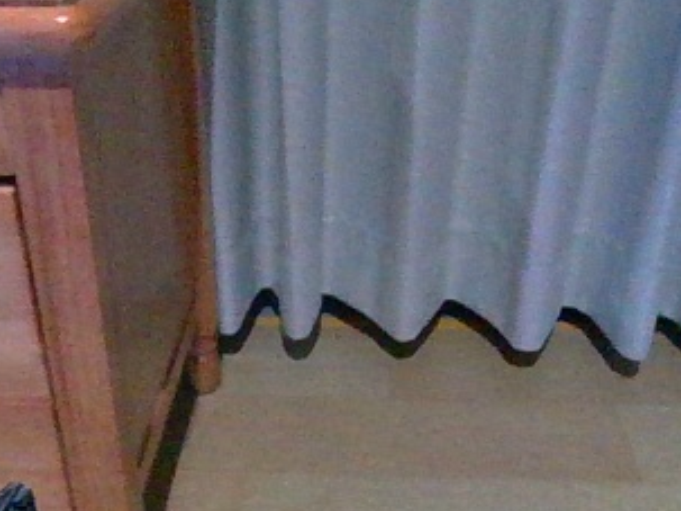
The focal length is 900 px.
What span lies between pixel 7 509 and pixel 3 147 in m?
0.416

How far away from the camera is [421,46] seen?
0.892 meters

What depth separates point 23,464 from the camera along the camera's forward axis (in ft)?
1.853

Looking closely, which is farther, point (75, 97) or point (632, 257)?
point (632, 257)

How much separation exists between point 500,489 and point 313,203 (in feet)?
1.178

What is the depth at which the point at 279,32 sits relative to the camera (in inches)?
35.24

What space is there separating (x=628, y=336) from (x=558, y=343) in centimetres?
9.8

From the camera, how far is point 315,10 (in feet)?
2.897

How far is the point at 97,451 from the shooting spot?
561 millimetres

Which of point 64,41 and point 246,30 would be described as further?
point 246,30

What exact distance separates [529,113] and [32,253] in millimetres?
583

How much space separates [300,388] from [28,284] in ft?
1.794

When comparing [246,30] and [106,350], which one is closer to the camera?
[106,350]

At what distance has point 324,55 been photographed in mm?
913

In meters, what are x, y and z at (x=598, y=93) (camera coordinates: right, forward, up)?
(0.260, 0.920, 0.162)

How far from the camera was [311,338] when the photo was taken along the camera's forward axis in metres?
1.107

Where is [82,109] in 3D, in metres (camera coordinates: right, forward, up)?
(-0.138, 0.482, 0.078)

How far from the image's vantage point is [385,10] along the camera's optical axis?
893 millimetres

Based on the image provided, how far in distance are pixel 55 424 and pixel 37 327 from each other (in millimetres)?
71

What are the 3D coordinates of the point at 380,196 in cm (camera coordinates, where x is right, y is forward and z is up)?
(4.4, 99.5, 6.3)

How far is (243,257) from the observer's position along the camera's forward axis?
102.5 centimetres
